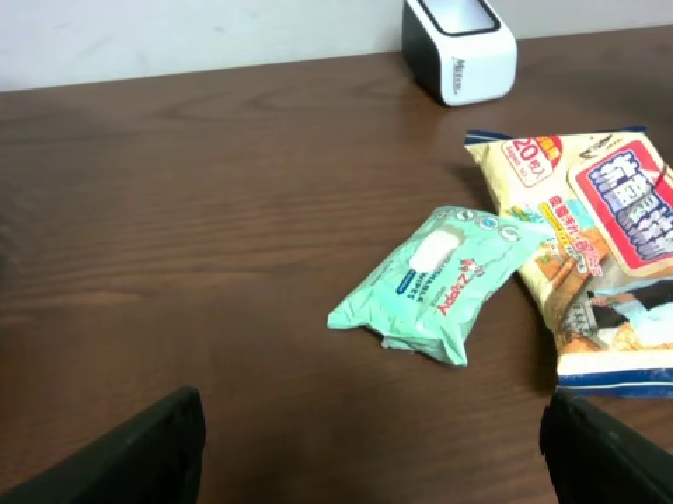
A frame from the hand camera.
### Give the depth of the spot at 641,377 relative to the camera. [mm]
201

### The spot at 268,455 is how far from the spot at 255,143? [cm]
29

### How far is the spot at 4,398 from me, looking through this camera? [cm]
25

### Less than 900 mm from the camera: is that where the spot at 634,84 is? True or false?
True

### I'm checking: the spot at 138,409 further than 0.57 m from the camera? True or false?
False

